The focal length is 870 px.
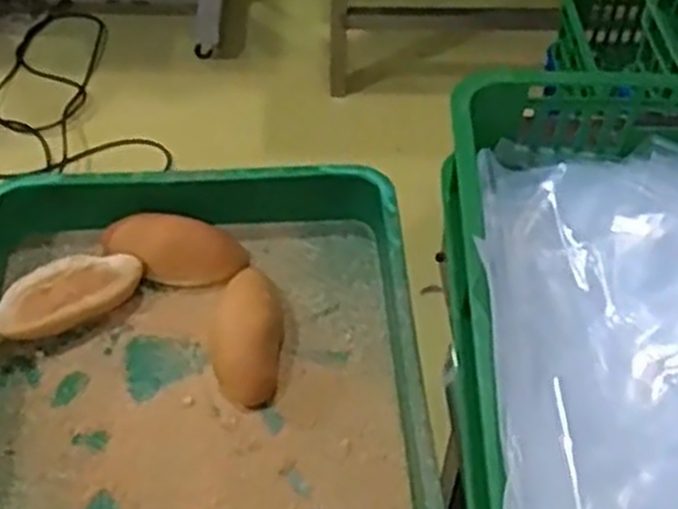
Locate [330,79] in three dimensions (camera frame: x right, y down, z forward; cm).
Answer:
(-2.3, -45.4, 226.8)

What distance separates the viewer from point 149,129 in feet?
7.335

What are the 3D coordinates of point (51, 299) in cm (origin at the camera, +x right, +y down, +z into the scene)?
(-27.8, 4.3, 83.8)

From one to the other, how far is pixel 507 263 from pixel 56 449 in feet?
1.419

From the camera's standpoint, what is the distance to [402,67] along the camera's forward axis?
232.3 centimetres

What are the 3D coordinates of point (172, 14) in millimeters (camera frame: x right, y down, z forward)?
(-474, -682, 2474)

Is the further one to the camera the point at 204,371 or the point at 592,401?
the point at 204,371

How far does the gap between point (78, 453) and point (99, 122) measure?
1595 mm

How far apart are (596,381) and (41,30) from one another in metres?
2.214

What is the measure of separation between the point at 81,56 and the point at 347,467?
1.925 meters

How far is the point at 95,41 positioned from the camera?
8.022 feet

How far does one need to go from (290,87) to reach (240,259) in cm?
148.4

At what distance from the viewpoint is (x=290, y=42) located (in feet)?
7.953

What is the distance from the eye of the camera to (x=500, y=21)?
2308 millimetres

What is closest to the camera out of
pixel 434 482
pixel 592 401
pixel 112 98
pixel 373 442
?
pixel 592 401

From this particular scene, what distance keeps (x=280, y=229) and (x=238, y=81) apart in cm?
147.3

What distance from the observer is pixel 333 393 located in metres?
0.822

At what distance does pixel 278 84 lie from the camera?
7.660 ft

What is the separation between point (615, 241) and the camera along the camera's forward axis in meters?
0.684

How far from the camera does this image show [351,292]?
2.976 feet

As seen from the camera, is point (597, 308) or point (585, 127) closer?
point (597, 308)

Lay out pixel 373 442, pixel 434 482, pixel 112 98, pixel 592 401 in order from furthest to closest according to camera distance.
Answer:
pixel 112 98 → pixel 373 442 → pixel 434 482 → pixel 592 401

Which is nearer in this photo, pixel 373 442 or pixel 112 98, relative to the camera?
pixel 373 442
